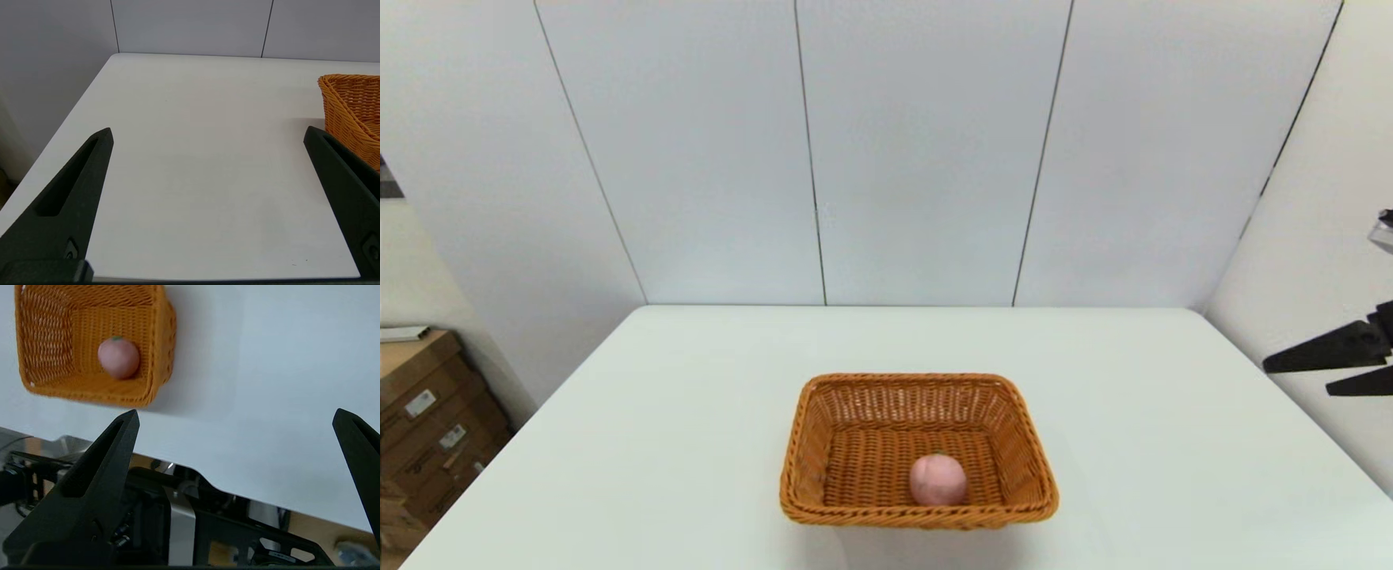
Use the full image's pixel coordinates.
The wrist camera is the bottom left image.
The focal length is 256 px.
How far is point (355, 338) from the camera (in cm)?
33.4
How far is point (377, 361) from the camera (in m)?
0.326
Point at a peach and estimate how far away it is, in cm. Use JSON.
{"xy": [119, 358], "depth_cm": 42.1}
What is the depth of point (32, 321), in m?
0.446
